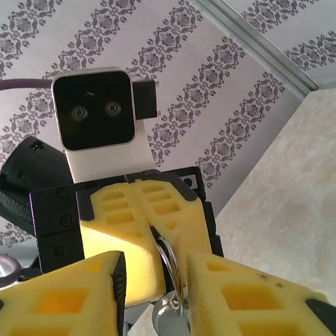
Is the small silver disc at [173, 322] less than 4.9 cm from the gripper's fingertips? Yes
